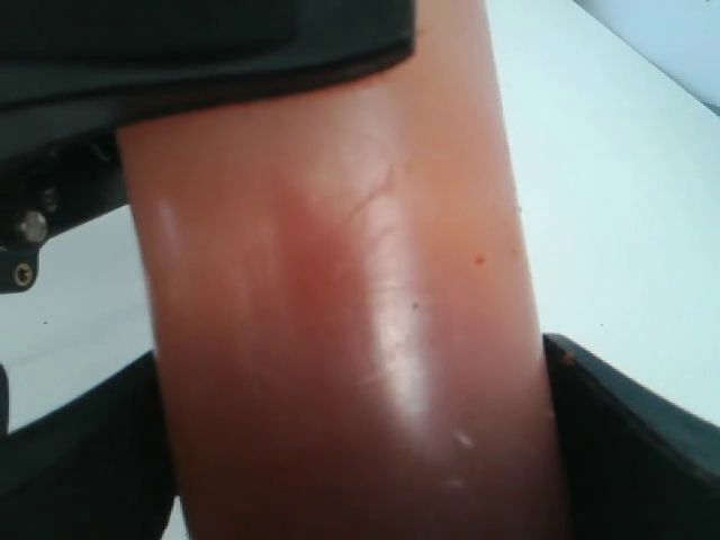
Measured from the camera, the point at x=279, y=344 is 8.4cm away.
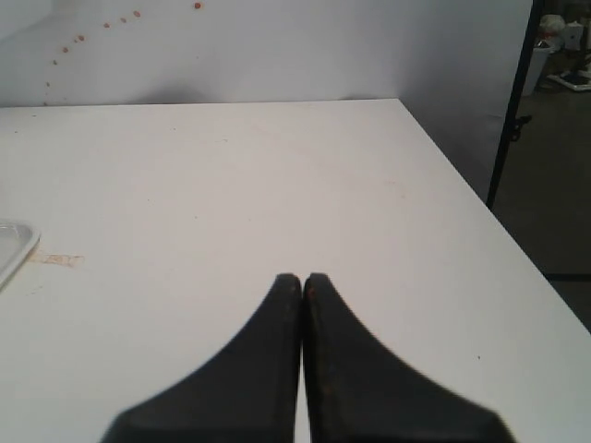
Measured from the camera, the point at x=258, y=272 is 38.7cm away.
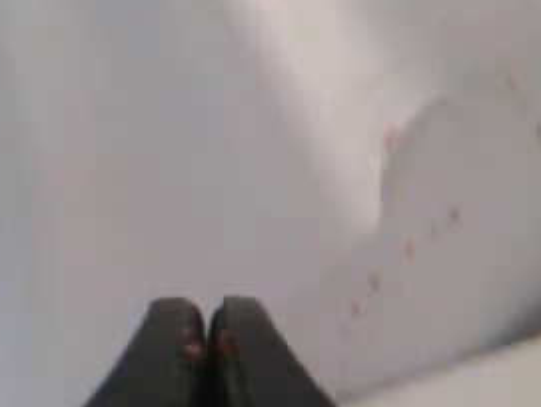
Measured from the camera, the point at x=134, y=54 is 64.8cm away.
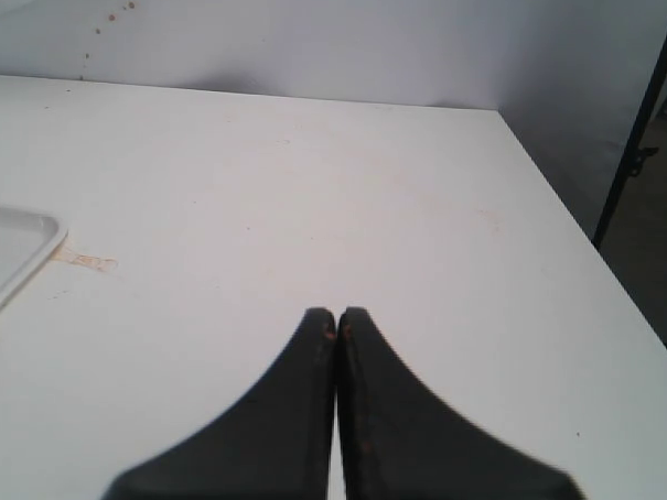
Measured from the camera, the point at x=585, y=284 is 43.8cm away.
